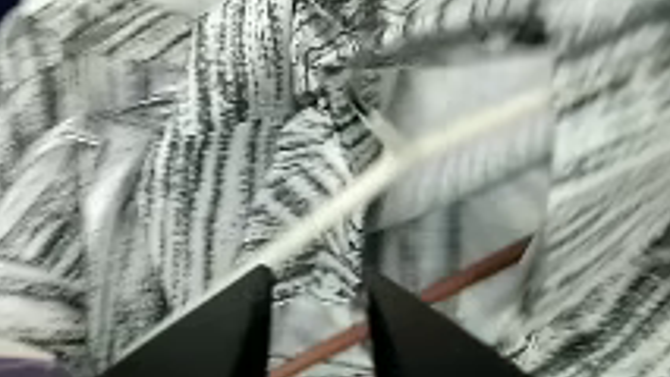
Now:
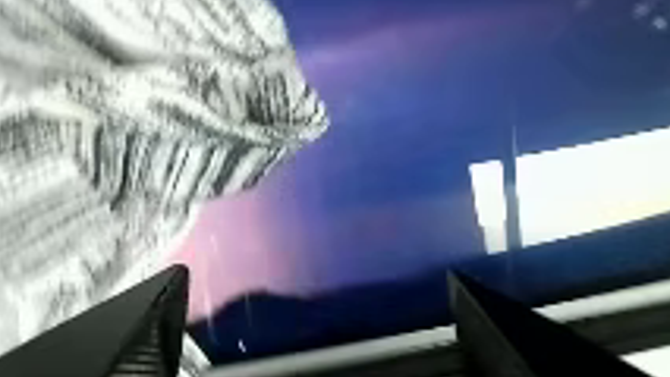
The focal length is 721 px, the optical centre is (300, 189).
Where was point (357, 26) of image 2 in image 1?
out of view
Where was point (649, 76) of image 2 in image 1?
out of view
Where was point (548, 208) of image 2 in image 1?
out of view
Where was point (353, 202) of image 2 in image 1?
out of view
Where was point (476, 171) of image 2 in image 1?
out of view
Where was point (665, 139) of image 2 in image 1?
out of view
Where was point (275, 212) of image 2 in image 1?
out of view
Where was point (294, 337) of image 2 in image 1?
out of view
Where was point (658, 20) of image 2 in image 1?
out of view
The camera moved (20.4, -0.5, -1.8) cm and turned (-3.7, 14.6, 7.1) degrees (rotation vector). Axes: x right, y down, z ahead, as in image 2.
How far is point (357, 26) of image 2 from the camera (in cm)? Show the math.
In image 1: out of view, so can't triangulate
Depth by eye ≈ 46.4 cm
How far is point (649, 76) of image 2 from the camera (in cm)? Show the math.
In image 1: out of view, so can't triangulate
Depth by eye ≈ 48.7 cm
